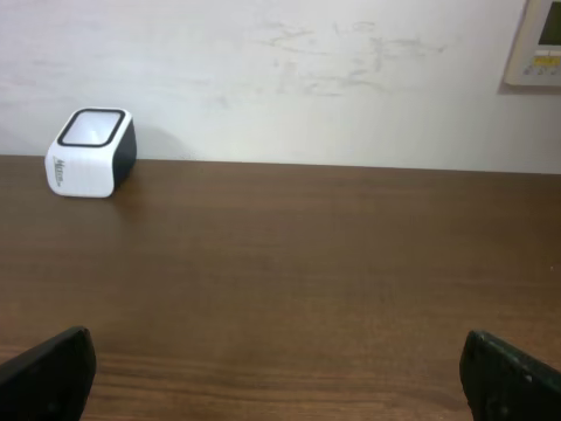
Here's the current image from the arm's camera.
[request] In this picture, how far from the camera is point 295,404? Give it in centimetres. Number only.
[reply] 26.1
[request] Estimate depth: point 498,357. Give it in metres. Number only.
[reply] 0.080
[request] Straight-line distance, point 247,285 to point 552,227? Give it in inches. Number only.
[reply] 15.9
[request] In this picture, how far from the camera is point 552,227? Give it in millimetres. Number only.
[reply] 487
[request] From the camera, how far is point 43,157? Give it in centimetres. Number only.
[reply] 62.0
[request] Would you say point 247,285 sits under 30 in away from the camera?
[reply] yes
